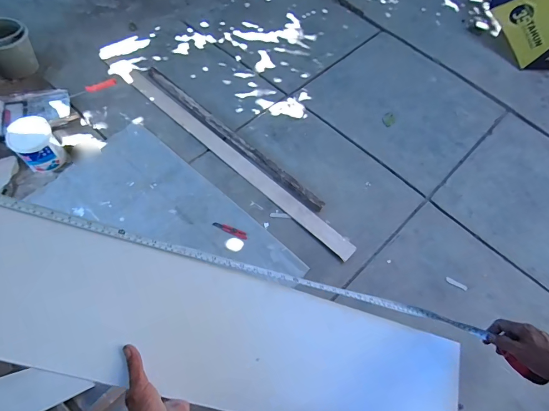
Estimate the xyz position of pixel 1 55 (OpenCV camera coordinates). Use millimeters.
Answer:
(-1452, -800, 1676)

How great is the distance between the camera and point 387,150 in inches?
69.30

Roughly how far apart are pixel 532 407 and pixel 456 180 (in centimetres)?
106.5

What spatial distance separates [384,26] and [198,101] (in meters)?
1.41

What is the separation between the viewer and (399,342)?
0.62m

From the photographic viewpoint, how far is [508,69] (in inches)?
78.88

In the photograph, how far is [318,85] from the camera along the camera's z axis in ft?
6.42

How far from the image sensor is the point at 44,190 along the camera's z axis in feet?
5.00

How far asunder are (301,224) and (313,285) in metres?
0.94

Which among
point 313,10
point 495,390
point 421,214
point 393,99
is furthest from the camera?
point 313,10

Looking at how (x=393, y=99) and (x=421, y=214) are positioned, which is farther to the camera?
(x=393, y=99)

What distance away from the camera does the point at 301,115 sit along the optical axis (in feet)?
6.06

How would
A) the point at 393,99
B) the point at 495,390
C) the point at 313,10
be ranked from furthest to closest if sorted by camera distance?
the point at 313,10 → the point at 393,99 → the point at 495,390

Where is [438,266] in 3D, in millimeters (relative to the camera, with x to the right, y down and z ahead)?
(792, 294, 1524)

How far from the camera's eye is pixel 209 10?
220.0cm

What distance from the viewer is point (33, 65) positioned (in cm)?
175.6

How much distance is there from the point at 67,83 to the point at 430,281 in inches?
85.34

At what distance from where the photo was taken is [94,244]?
49.2cm

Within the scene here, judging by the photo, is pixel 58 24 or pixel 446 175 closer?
pixel 446 175

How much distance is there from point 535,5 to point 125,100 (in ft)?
7.80

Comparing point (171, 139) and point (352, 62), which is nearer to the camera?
point (171, 139)

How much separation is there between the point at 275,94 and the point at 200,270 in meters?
1.58

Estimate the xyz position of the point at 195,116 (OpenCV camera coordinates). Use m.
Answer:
(-0.438, -0.492, 1.748)
